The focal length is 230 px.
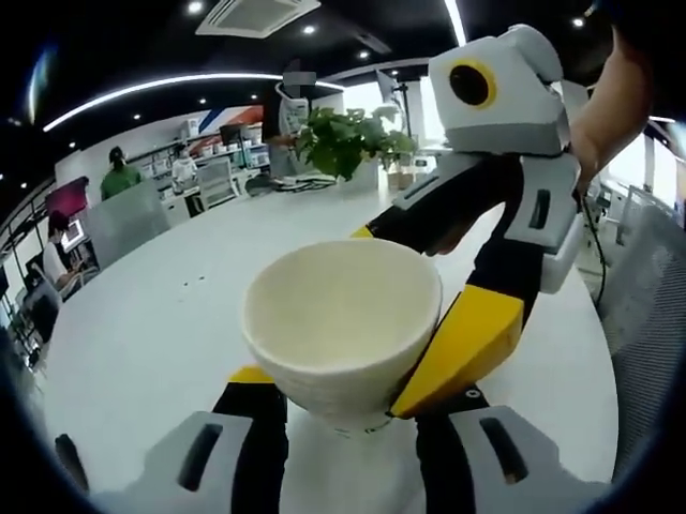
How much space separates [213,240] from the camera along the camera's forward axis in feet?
1.63

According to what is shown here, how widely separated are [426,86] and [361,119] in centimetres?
537.5

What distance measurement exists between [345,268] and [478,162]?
9.7cm

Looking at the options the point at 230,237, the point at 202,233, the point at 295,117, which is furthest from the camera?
the point at 295,117

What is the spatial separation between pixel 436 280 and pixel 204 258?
0.47 m

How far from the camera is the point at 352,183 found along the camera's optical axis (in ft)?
2.37

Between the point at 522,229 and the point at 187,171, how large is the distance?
13.760 ft

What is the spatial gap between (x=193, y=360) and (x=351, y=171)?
642mm

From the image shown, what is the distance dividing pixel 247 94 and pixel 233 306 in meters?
6.04

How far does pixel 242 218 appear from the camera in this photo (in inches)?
24.59

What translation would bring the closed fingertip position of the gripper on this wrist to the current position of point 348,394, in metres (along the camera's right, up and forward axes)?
(0.003, 0.006, -0.061)

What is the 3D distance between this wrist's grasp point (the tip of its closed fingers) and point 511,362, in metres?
0.16

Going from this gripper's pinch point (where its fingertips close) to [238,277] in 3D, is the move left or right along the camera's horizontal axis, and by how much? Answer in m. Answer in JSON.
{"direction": "left", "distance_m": 0.170}

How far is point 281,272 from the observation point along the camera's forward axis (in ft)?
0.31

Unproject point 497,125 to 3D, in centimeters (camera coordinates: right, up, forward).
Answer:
(7.3, 6.4, 7.9)

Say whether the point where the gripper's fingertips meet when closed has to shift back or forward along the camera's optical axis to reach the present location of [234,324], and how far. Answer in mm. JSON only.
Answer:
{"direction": "forward", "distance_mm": 112}

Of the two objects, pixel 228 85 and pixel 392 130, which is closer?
pixel 392 130

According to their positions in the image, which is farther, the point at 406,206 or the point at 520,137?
the point at 406,206

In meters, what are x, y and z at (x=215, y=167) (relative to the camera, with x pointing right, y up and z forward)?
(-1.607, 1.083, 2.277)

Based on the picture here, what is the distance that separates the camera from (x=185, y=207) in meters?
2.10

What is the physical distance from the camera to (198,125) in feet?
12.57

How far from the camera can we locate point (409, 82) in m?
4.21

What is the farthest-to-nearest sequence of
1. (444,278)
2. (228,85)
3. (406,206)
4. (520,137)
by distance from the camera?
(228,85) → (444,278) → (406,206) → (520,137)

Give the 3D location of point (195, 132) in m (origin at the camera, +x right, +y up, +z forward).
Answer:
(-3.429, 2.799, 3.682)

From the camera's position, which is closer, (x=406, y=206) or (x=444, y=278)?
(x=406, y=206)

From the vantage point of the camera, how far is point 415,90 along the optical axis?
13.951ft

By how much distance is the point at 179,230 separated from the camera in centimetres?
66.0
